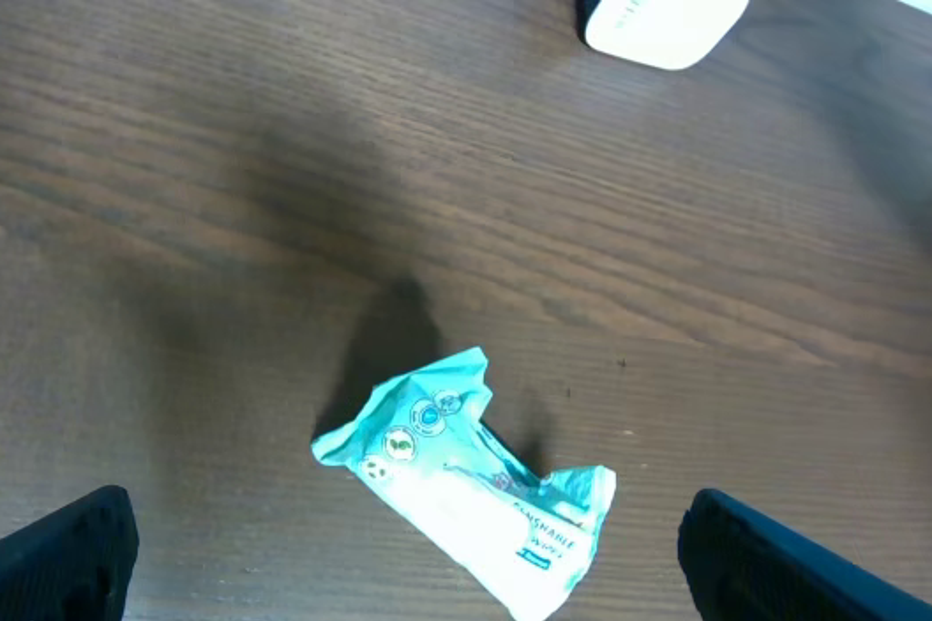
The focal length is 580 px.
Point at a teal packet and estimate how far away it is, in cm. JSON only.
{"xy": [512, 521], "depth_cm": 21.1}
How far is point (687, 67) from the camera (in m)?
0.38
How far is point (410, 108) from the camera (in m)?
0.30
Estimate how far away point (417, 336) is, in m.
0.27
